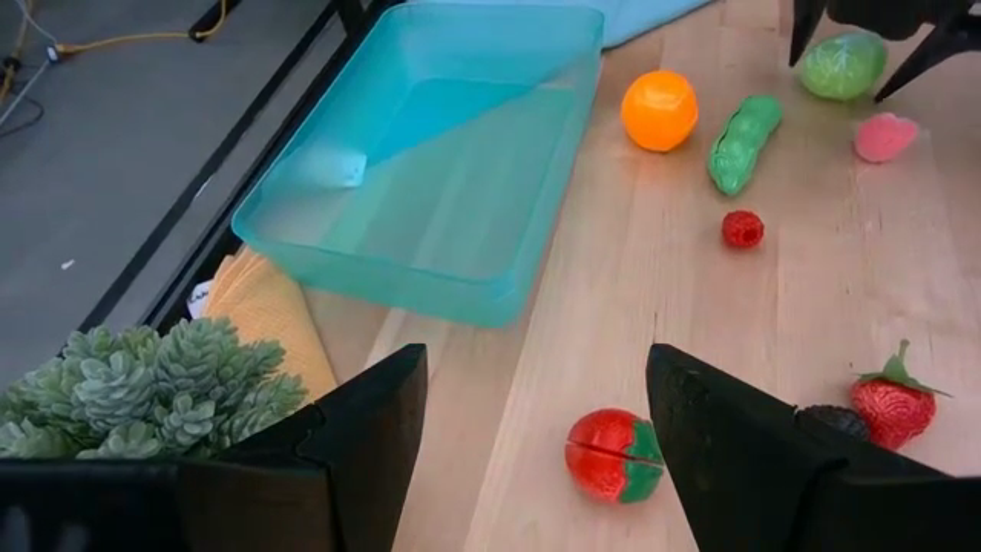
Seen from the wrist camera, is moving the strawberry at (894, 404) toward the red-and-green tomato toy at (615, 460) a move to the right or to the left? left
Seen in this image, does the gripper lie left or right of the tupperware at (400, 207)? right
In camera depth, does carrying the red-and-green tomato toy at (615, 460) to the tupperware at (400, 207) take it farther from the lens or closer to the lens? farther
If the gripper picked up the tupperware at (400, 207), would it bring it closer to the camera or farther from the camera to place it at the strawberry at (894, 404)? closer
